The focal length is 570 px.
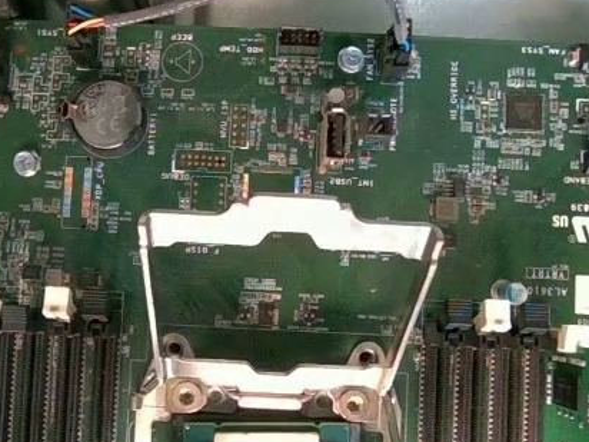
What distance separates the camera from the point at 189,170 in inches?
6.52

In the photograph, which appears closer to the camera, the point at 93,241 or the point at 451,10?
the point at 93,241

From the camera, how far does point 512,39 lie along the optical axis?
0.640ft

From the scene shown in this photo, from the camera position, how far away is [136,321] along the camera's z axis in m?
0.159

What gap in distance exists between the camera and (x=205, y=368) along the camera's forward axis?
0.148m

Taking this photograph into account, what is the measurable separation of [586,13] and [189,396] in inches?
6.89

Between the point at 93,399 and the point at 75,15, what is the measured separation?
0.347 feet

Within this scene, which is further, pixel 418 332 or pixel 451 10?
pixel 451 10

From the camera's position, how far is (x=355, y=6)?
0.191 meters

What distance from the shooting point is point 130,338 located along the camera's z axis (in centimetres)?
15.8

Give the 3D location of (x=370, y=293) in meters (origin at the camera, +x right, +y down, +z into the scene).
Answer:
(0.022, 0.021, 0.166)

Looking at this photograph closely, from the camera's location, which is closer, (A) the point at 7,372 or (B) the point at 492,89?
(A) the point at 7,372

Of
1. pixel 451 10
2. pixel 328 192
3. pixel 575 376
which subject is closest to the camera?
pixel 575 376

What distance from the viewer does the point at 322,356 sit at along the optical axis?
162mm

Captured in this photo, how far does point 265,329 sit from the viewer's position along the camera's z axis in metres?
0.162

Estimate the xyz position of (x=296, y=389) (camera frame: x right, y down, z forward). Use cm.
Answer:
(0.1, 4.6, 15.3)

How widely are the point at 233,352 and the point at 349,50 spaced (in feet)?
0.311

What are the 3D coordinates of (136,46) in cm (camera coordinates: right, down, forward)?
(-4.7, -5.2, 16.9)

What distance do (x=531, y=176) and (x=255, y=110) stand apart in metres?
0.083

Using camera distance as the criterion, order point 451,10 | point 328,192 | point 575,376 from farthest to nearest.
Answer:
1. point 451,10
2. point 328,192
3. point 575,376

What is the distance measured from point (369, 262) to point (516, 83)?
2.73 inches

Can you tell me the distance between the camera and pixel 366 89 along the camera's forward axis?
0.174 meters

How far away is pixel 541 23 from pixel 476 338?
10.7 centimetres
